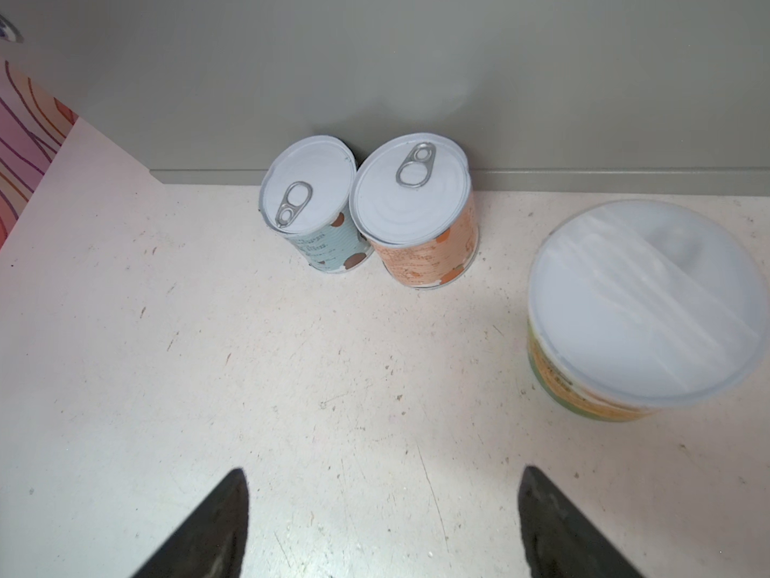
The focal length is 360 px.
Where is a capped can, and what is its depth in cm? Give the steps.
Position in the image: (647, 300)
Edges: (612, 201), (672, 406)
Apparent span = sqrt((672 - 612)^2 + (406 - 201)^2) = 214 px
Actual span ≈ 7.4 cm
Distance from the camera = focal length * actual span / apparent span = 360 * 7.4 / 214 = 12.4 cm
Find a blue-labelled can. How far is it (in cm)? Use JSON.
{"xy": [309, 206], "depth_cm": 24.2}
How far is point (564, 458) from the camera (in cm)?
19.4
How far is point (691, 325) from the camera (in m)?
0.124
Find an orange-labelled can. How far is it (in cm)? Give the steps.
Position in the image: (413, 199)
Edges: (353, 220), (473, 204)
Apparent span = sqrt((473 - 353)^2 + (220 - 204)^2) = 121 px
Actual span ≈ 7.2 cm
Distance from the camera = focal length * actual span / apparent span = 360 * 7.2 / 121 = 21.4 cm
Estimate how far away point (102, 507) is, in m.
0.284
